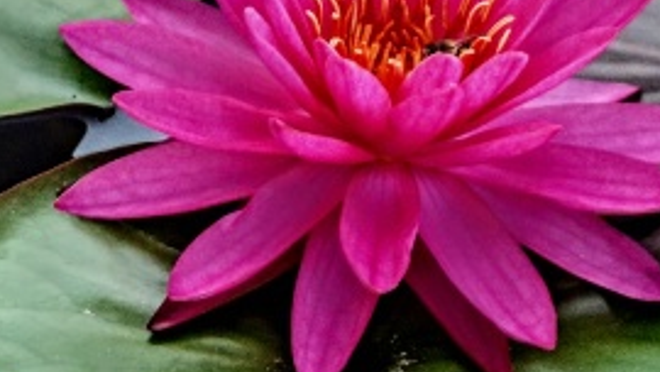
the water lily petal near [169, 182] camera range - 55.5 cm
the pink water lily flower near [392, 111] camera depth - 53.0 cm
